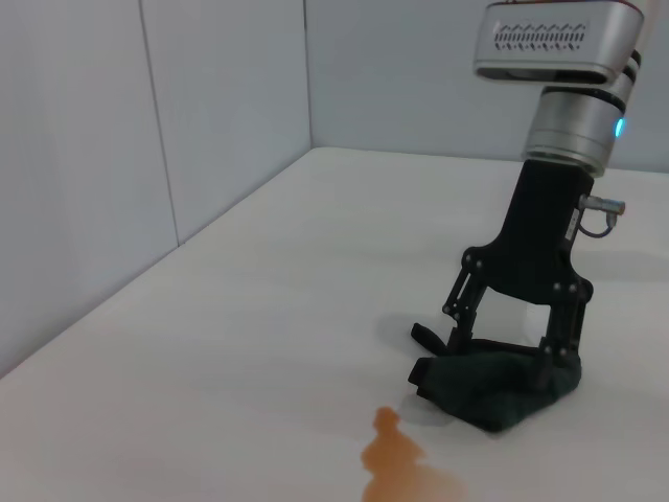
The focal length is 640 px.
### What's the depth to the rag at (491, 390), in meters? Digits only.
0.447

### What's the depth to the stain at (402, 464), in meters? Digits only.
0.417

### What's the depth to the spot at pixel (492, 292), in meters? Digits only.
0.610

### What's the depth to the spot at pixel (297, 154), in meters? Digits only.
0.987

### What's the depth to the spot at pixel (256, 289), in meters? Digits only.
0.627

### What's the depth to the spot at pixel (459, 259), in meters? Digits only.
0.671

